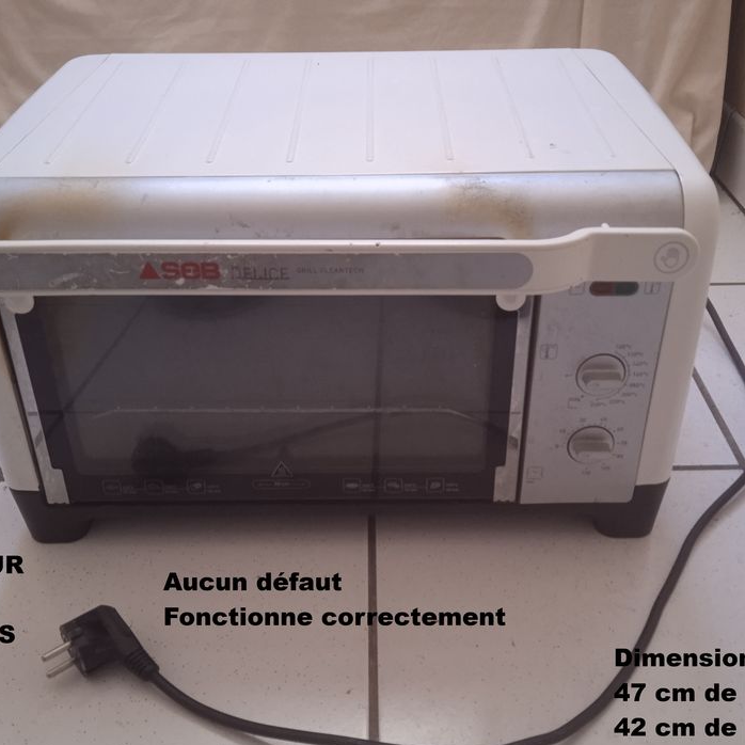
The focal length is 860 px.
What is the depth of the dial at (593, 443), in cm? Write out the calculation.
Endpoints: (566, 443), (614, 443)
Actual size ≈ 3.2 cm
Apparent size = 614 - 566 = 48 px
Distance = focal length × actual size / apparent size = 860 × 3.2 / 48 = 57.3 cm
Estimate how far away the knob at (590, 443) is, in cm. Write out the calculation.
Endpoints: (567, 443), (614, 443)
Actual size ≈ 3.2 cm
Apparent size = 614 - 567 = 47 px
Distance = focal length × actual size / apparent size = 860 × 3.2 / 47 = 58.6 cm
